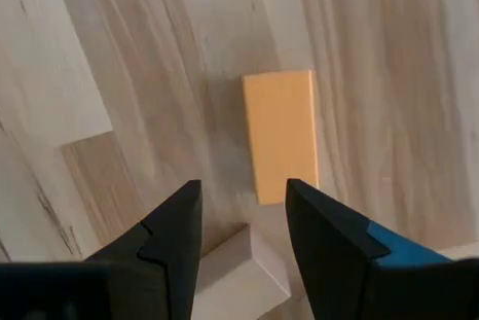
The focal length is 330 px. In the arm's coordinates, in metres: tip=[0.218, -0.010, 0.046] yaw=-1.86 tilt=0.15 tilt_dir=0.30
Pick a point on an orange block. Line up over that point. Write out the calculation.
Orange block: pixel (280, 135)
Going straight down, the gripper lands at: (246, 152)
Gap right in the picture ≈ 0.014 m
Gap up in the picture ≈ 0.008 m
Picture right, in the arm's axes = (cos(yaw), sin(yaw)) = (cos(-1.86), sin(-1.86)) = (-0.285, -0.958)
Picture up, in the arm's axes = (-sin(yaw), cos(yaw)) = (0.958, -0.285)
Move = gap right × picture right + gap up × picture up = 0.014 × (-0.285, -0.958) + 0.008 × (0.958, -0.285) = (0.004, -0.016) m
Target = tip + move = (0.218, -0.010) + (0.004, -0.016) = (0.222, -0.026) m
Length of the move = √(0.004² + (-0.016)²) = 0.016 m
Lined up already (within 0.02 m)? 0.016 < 0.02, so yes
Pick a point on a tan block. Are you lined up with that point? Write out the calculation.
Tan block: pixel (234, 263)
Going straight down, the gripper lands at: (246, 152)
Gap right in the picture ≈ -0.005 m
Gap up in the picture ≈ -0.053 m
Picture right, in the arm's axes = (cos(yaw), sin(yaw)) = (cos(-1.86), sin(-1.86)) = (-0.285, -0.958)
Picture up, in the arm's axes = (-sin(yaw), cos(yaw)) = (0.958, -0.285)
Move = gap right × picture right + gap up × picture up = -0.005 × (-0.285, -0.958) + (-0.053) × (0.958, -0.285) = (-0.049, 0.020) m
Target = tip + move = (0.218, -0.010) + (-0.049, 0.020) = (0.169, 0.010) m
Length of the move = √((-0.049)² + 0.020²) = 0.053 m
Lined up (within 0.02 m)? 0.053 ≥ 0.02, so no
